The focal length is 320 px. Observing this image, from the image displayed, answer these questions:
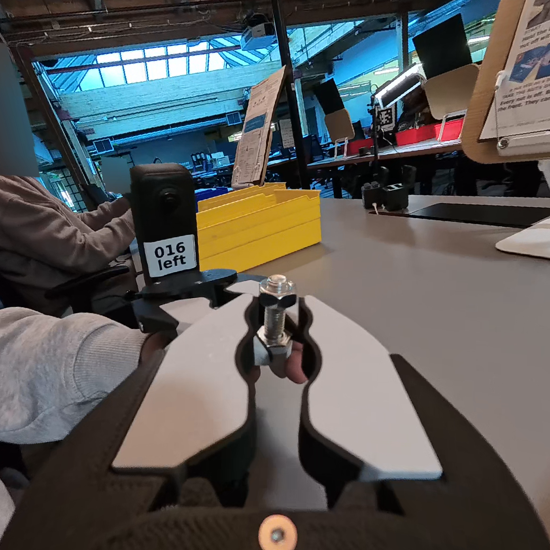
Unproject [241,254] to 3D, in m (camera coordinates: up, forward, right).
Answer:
(0.031, 0.574, -0.059)

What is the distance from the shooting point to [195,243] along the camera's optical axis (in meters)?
0.27

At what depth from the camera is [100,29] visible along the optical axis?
17.018 ft

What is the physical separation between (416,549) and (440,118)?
2.44 m

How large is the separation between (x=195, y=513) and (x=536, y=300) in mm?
396

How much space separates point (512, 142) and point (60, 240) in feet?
3.10

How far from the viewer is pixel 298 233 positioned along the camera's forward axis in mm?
620

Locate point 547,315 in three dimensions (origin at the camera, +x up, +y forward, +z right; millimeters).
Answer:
(-41, 298, 261)

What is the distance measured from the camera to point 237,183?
1.53 m

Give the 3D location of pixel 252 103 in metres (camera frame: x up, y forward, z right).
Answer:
(0.742, 1.526, -0.097)

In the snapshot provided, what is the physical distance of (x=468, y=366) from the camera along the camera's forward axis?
0.26 metres

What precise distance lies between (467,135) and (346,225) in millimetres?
352

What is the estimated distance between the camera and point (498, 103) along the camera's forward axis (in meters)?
0.42

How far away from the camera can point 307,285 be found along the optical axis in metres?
0.49

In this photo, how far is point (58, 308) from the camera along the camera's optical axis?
39.86 inches

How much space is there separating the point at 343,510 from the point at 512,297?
0.38m

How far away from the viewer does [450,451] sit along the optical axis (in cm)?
6.3
